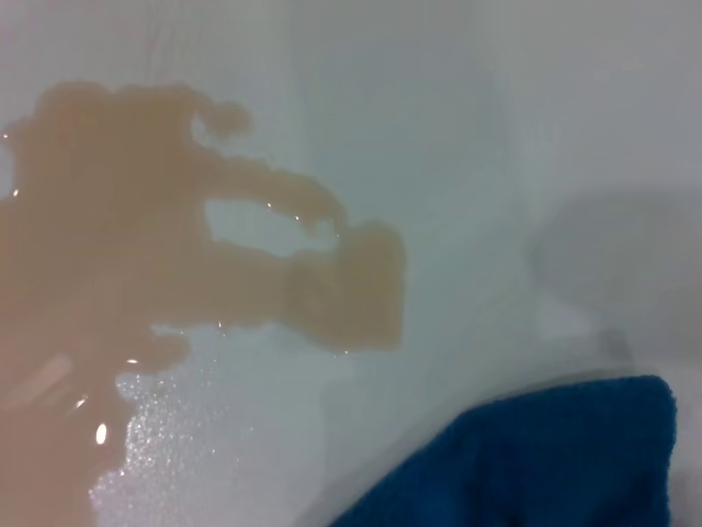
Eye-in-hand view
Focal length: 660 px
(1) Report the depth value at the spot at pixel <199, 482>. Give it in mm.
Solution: 206 mm
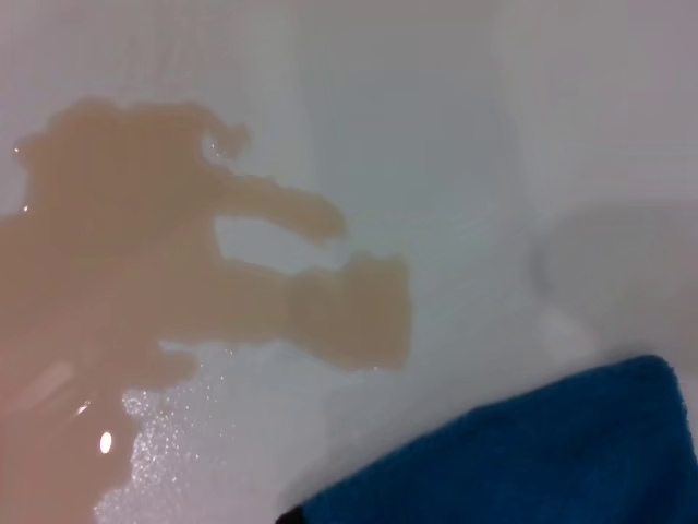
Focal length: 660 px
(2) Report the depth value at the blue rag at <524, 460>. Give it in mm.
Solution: 211 mm
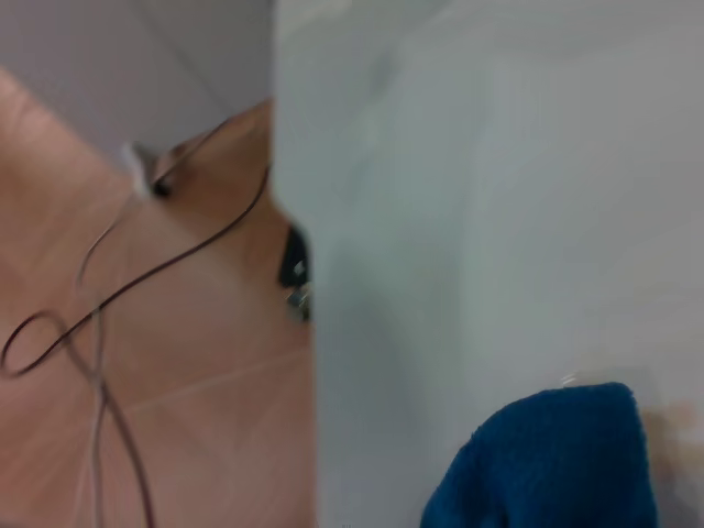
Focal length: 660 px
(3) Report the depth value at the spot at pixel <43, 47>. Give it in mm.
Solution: 1352 mm
